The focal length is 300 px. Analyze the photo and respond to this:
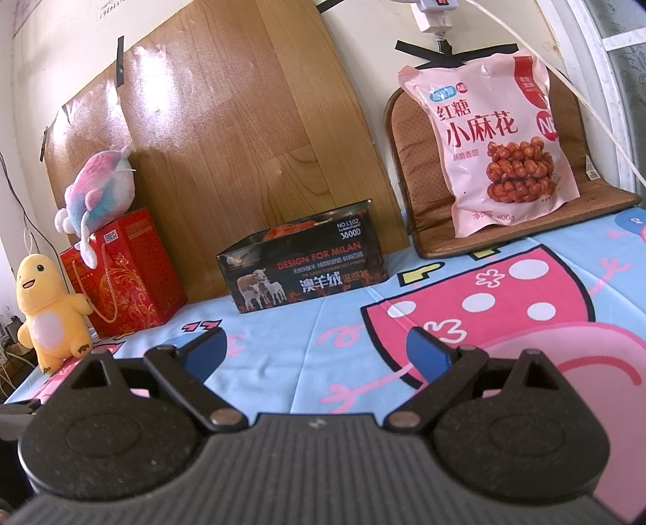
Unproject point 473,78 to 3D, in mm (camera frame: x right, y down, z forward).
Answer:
(195, -220, 282)

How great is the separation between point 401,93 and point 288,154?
193 millimetres

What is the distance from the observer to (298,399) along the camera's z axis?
0.185m

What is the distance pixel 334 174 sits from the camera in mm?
436

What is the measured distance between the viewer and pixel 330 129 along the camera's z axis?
402 millimetres

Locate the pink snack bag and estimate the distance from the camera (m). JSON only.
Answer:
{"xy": [501, 141], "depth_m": 0.285}

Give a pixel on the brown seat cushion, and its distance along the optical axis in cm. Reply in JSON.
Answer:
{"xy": [416, 194], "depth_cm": 41.7}

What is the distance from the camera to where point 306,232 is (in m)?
0.326

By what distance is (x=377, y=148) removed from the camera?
41.4cm

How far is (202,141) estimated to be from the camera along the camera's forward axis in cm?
43.9

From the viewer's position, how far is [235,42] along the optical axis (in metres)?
0.368

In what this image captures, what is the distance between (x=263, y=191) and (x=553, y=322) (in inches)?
16.42

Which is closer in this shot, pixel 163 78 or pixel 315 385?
pixel 315 385

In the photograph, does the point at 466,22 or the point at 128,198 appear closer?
the point at 466,22

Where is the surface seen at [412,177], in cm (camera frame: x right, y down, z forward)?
(14.2, -11.7, 41.1)

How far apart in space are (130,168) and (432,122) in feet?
1.604

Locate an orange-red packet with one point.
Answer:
[299, 228]

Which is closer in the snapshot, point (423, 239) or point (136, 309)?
point (423, 239)

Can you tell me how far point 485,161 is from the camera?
0.301 meters

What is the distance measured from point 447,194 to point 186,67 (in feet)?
1.541
